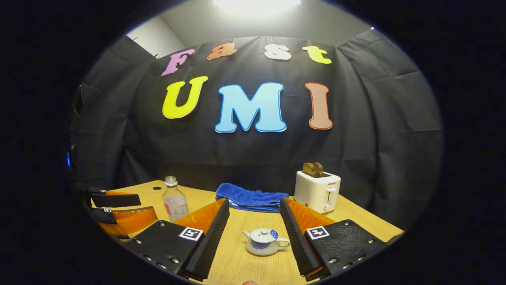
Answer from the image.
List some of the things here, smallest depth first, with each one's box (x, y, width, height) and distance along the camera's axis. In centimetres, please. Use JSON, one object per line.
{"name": "clear plastic bottle", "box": [162, 176, 27, 46], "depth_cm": 20.5}
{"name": "white toaster", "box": [294, 171, 47, 42], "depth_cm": 36.0}
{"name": "blue towel", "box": [216, 183, 73, 30], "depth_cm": 53.3}
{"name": "yellow letter U", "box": [162, 76, 46, 43], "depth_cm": 61.2}
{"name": "blue letter M", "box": [215, 83, 71, 50], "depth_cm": 61.8}

